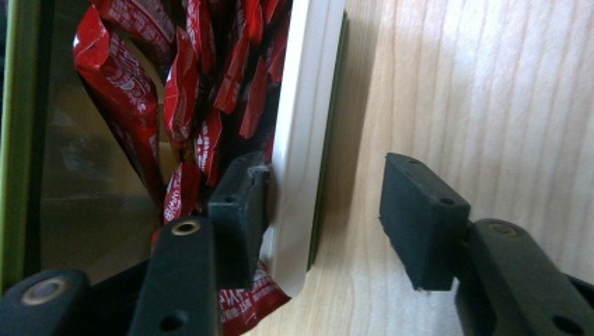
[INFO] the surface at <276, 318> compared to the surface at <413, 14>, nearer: The surface at <413, 14>
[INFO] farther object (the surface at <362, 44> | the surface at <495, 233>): The surface at <362, 44>
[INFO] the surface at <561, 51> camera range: 10 centimetres
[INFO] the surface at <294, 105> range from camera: 9 centimetres
